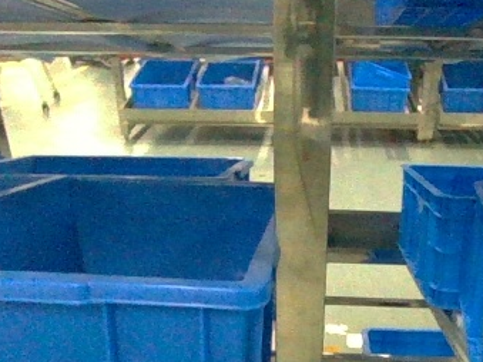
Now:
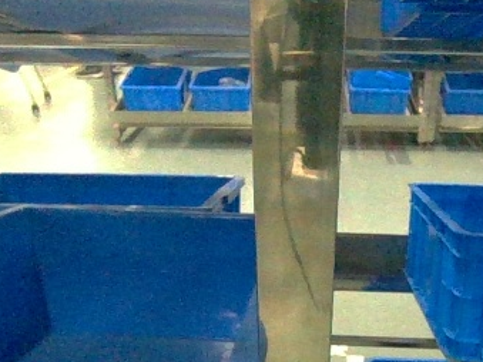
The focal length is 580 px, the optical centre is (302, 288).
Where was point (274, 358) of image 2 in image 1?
[286, 252]
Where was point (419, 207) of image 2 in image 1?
[410, 184]
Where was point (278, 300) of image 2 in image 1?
[288, 206]
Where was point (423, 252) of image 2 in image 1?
[413, 222]
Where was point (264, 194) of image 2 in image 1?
[279, 129]
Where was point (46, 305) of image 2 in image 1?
[83, 262]
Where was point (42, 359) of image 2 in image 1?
hidden
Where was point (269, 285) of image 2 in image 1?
[284, 193]
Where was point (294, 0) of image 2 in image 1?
out of view
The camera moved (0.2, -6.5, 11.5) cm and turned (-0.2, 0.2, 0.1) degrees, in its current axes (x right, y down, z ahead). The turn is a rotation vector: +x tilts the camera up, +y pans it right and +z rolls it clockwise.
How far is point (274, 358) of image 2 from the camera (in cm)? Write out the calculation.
In image 1: (286, 252)
Lens distortion: small
With the camera's turn undone = (286, 252) rotated by (0.2, -0.2, -0.1) degrees = (284, 250)
Shift in y = 250 - 358 = -108 px
Pixels from centre = 250 - 288 = -38 px
Depth = (focal length * move down - pixels from centre * move ahead) / shift = (580 * (-6.5) - (-38) * 11.5) / (-108) = (-3770 - (-437)) / (-108) = -3333 / (-108) = 30.9 cm
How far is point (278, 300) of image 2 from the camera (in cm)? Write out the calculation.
In image 1: (288, 206)
Lens distortion: small
With the camera's turn undone = (288, 206) rotated by (0.2, -0.2, -0.1) degrees = (286, 204)
Shift in y = 204 - 300 = -96 px
Pixels from centre = 204 - 288 = -84 px
Depth = (focal length * move down - pixels from centre * move ahead) / shift = (580 * (-6.5) - (-84) * 11.5) / (-96) = (-3770 - (-966)) / (-96) = -2804 / (-96) = 29.2 cm
